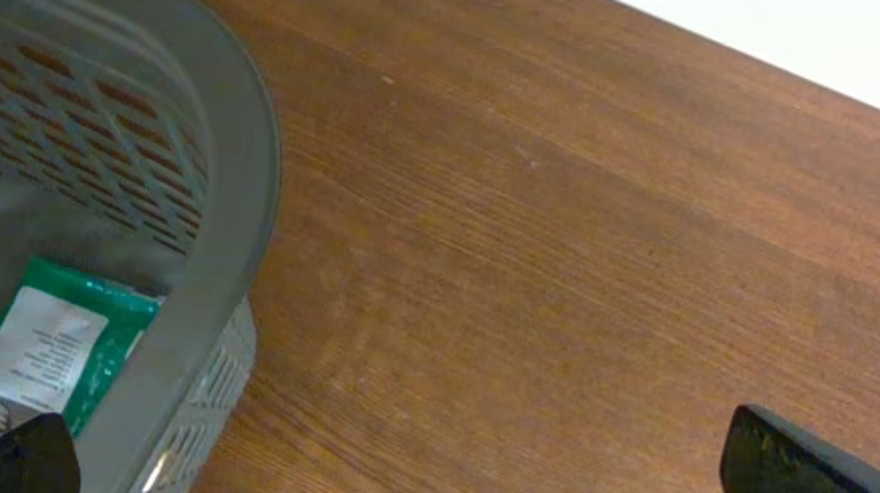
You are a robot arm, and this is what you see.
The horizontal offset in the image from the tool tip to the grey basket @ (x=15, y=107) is 7.0 inches to the left.
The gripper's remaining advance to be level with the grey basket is 8.6 inches.
